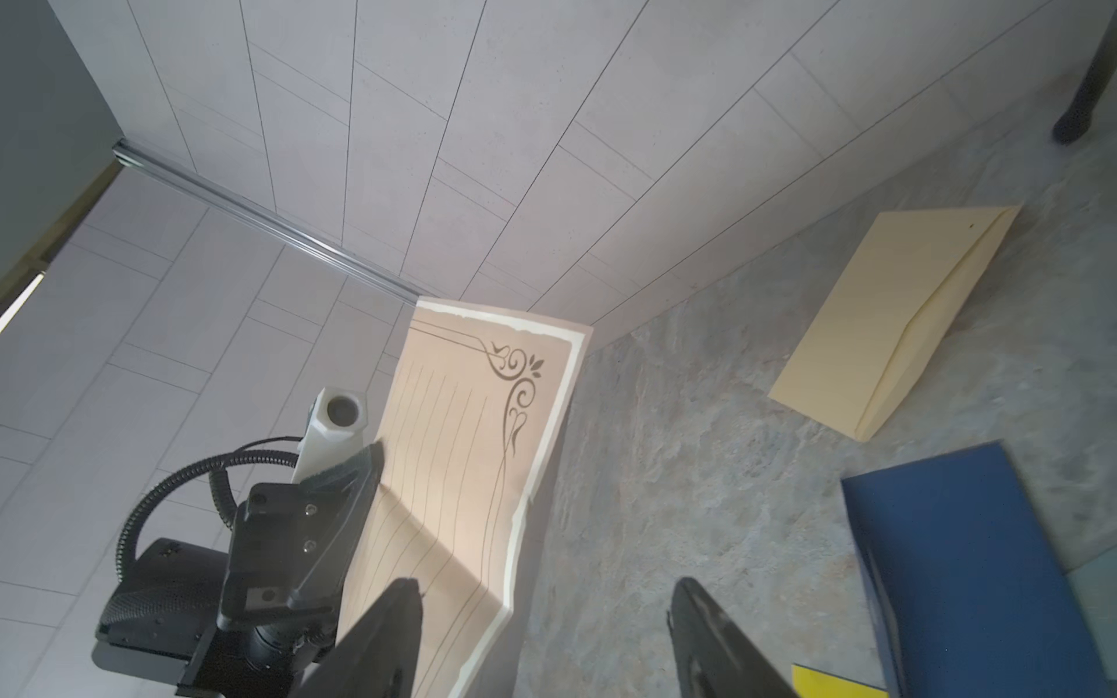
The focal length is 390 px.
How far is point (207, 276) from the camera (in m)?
0.729
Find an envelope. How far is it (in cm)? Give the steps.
Location: (917, 265)
Endpoints: (843, 270), (945, 332)
Apparent span = sqrt((945 - 843)**2 + (332 - 270)**2) = 119 px
True span ~ 11.9 cm
Distance from the camera = focal length * true span / apparent span = 390 * 11.9 / 119 = 39.0 cm
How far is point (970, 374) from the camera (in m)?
0.323
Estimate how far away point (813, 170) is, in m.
0.453
